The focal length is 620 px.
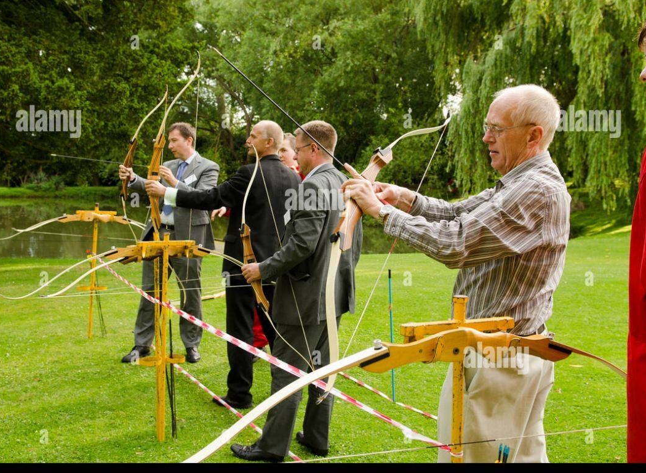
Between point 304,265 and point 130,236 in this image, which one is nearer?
point 304,265

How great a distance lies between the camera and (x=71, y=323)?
22.8 feet

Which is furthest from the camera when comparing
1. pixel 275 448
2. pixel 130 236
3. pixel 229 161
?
pixel 229 161

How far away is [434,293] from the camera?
8587 mm

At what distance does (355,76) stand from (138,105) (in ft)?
37.2

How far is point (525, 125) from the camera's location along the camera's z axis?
2117mm

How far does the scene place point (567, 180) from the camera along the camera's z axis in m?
20.2

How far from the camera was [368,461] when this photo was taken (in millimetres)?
3496

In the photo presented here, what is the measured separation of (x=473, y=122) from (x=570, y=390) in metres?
9.57

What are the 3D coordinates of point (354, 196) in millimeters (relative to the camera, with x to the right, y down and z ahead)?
(107, -136, 2097)

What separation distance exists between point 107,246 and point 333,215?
1466 cm

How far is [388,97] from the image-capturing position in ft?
73.1

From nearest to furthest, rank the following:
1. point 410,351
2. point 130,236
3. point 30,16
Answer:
point 410,351, point 30,16, point 130,236

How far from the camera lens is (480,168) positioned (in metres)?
13.5

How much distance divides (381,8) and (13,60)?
14909mm

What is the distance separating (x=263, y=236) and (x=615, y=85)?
1012 cm

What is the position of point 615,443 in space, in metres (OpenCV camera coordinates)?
(1.75, 1.24, 3.74)

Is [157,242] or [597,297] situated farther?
[597,297]

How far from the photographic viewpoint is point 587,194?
21.9m

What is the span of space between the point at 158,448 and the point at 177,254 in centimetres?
113

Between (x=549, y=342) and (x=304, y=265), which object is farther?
(x=304, y=265)

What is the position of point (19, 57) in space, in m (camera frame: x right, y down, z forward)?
(-4.98, -2.93, 10.12)

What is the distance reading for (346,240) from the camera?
229cm
